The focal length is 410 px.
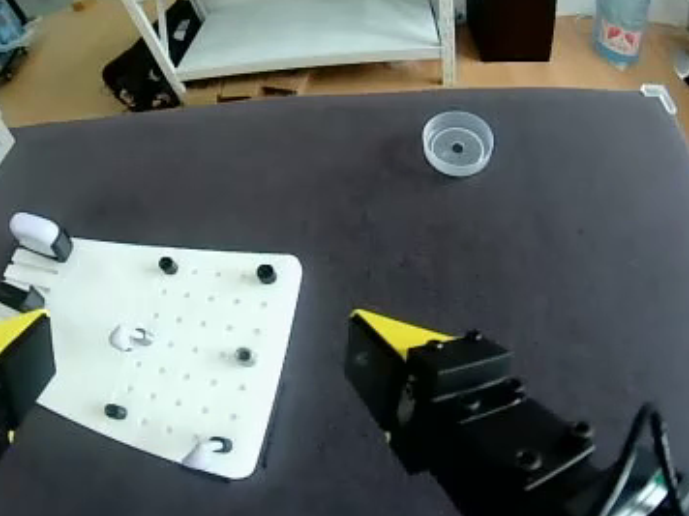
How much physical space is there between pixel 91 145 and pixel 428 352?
1.548 feet

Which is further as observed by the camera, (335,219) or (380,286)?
(335,219)

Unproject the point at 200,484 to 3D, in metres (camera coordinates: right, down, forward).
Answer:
(-0.078, 0.151, 0.226)

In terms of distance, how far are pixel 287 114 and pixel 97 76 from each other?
219.0 cm

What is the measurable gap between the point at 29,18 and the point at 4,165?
4132 millimetres

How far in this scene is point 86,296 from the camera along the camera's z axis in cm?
29.4

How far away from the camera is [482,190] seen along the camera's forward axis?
310 millimetres

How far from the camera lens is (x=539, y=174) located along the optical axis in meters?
0.310

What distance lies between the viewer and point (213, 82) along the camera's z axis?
1575mm

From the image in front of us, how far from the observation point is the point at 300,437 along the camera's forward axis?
23.9 centimetres

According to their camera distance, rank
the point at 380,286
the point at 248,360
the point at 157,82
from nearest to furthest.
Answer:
1. the point at 248,360
2. the point at 380,286
3. the point at 157,82

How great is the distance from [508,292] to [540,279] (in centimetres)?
2.8

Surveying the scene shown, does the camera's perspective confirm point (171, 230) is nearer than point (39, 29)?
Yes

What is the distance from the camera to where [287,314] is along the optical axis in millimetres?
275

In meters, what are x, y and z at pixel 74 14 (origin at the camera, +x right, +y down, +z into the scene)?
(-2.266, -2.125, 2.527)

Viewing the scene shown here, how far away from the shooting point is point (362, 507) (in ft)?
0.705

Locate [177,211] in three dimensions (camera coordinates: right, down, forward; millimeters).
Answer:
(-146, -39, 337)

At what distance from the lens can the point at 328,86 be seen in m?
1.512

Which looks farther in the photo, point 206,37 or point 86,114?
point 86,114

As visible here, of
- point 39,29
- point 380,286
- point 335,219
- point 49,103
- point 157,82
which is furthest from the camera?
point 39,29

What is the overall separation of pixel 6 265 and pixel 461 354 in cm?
44.4

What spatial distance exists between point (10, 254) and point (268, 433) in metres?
0.338

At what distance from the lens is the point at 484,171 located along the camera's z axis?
31.9 cm
